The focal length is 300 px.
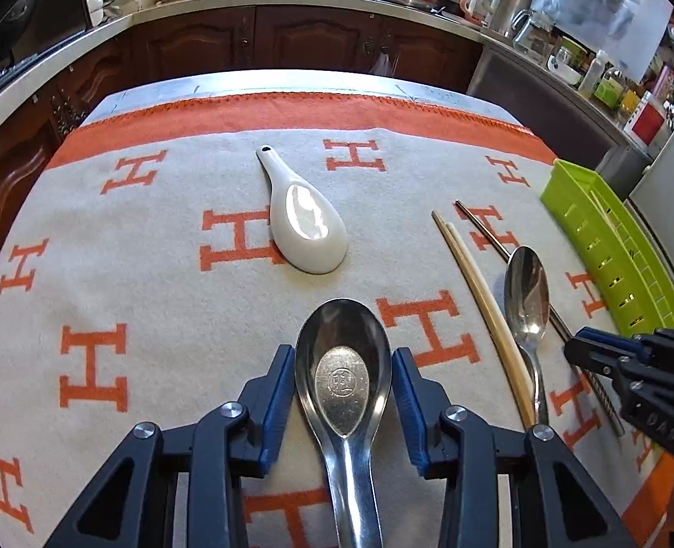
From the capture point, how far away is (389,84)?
36.1cm

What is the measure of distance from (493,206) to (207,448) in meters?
0.251

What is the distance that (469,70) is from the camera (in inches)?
32.00

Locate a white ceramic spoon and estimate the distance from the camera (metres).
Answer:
[307, 229], 0.155 metres

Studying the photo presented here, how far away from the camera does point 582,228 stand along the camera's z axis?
0.674 ft

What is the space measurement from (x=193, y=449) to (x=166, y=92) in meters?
0.385

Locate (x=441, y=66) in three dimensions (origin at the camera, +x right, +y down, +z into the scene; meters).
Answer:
(0.355, -0.715, 0.800)

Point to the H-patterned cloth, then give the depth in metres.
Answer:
[147,253], 0.145 metres

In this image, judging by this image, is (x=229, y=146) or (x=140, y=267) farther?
(x=229, y=146)

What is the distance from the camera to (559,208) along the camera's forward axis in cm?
22.9

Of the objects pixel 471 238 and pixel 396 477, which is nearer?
pixel 396 477

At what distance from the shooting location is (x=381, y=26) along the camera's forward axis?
65.6cm

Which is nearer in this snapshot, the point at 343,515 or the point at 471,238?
the point at 343,515

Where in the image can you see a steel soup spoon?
(344, 365)

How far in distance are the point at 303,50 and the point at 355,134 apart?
2.289 ft

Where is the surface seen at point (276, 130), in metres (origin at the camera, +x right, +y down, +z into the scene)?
(-0.051, -0.122, 0.229)

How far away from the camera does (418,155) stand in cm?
24.1

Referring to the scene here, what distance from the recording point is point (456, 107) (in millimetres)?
355

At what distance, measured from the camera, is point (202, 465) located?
0.055m

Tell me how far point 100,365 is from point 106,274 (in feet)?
0.176
